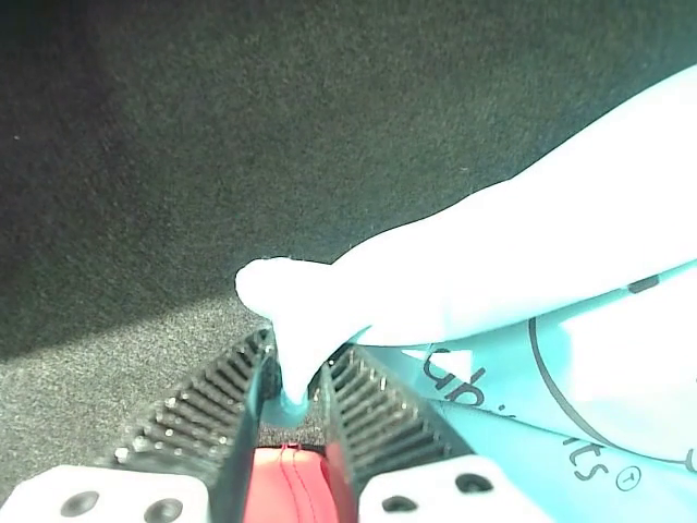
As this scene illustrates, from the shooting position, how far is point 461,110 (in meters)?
0.18

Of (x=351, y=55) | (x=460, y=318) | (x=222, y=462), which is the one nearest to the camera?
(x=222, y=462)

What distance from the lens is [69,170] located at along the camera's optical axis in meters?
0.20

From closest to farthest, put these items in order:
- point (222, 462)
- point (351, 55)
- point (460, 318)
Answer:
point (222, 462), point (460, 318), point (351, 55)

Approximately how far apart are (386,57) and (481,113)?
0.136 feet

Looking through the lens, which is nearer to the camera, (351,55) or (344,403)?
(344,403)

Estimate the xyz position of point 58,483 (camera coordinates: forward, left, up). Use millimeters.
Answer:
(73, 41, -33)

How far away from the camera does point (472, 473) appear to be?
0.08m

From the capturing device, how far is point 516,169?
0.18 m

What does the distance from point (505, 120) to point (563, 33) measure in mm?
38

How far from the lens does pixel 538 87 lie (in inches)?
7.18

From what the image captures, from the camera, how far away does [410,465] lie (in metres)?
0.08

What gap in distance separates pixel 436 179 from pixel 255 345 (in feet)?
0.33

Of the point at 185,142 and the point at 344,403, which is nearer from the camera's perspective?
the point at 344,403

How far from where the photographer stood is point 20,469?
0.21 m

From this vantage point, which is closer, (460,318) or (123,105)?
(460,318)

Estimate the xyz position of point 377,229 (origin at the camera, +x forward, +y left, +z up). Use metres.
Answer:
(0.188, -0.015, 0.010)

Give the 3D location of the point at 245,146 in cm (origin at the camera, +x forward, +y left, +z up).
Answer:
(19.0, 3.5, 4.1)

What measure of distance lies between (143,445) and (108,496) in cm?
1.3

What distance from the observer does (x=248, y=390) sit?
10.2cm

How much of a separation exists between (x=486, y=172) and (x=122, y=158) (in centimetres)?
13.9

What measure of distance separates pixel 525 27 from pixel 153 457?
0.602 ft

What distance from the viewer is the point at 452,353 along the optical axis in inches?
5.64
